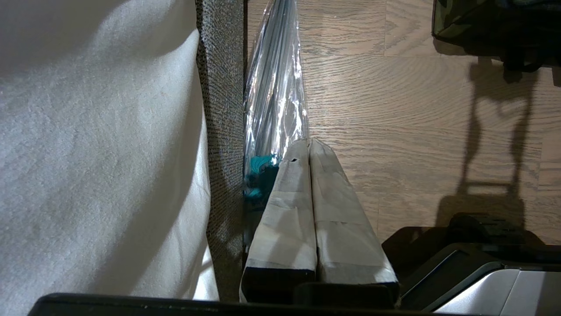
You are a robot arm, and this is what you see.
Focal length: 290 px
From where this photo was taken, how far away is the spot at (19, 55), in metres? 0.080
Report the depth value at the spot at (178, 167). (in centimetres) 17.8
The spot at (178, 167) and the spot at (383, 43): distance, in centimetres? 49.5
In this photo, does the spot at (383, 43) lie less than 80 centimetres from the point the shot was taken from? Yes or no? Yes
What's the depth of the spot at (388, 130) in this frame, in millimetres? 544
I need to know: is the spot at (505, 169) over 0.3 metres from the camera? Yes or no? Yes
